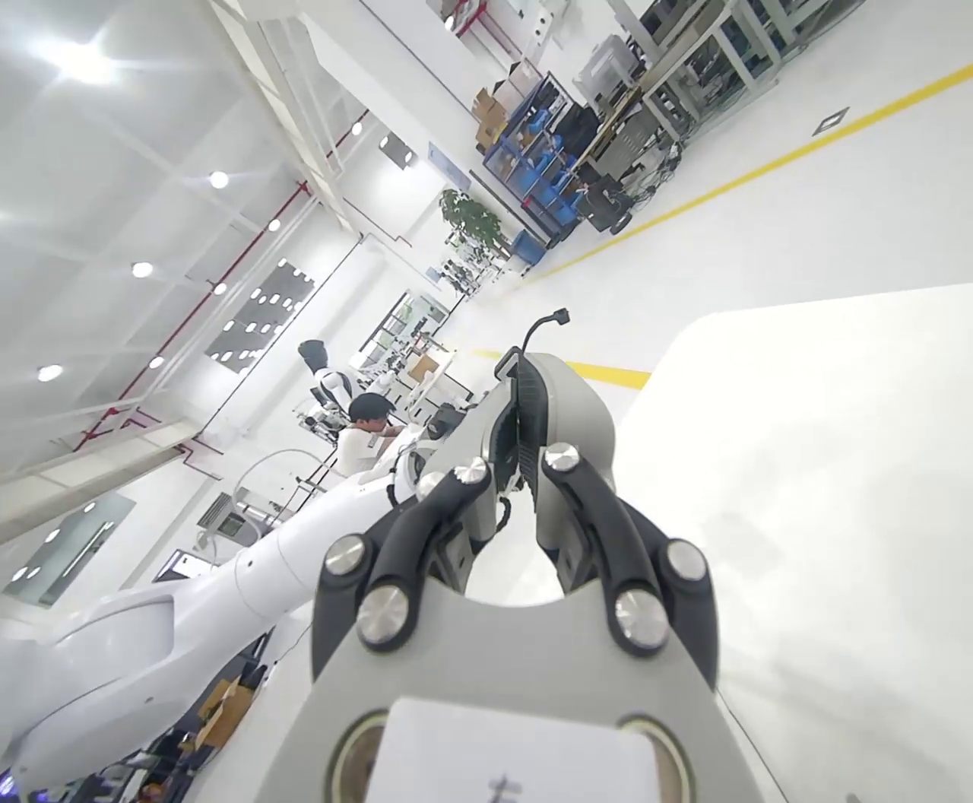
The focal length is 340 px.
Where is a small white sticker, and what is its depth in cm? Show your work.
Pixel: (441, 751)
Edges: (379, 750), (653, 750)
Apparent span = 653 - 379 = 274 px
Actual span ≈ 3.5 cm
Distance from the camera = focal length * actual span / apparent span = 340 * 3.5 / 274 = 4.3 cm
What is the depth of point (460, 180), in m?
5.06
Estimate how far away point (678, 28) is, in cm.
292.4
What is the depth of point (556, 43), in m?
4.26
